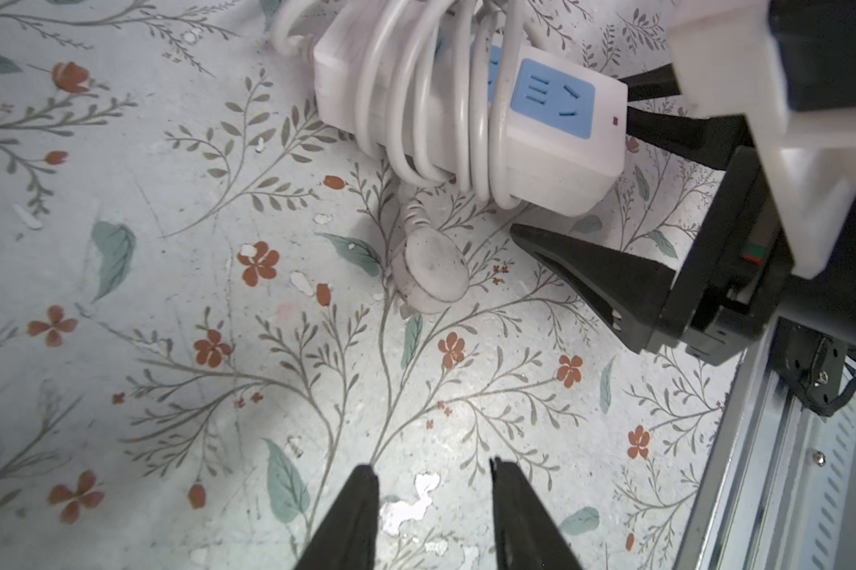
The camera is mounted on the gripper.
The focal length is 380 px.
you're the gripper. is the power strip seen at [568, 106] less than 0.27 meters from your fingertips?
Answer: yes
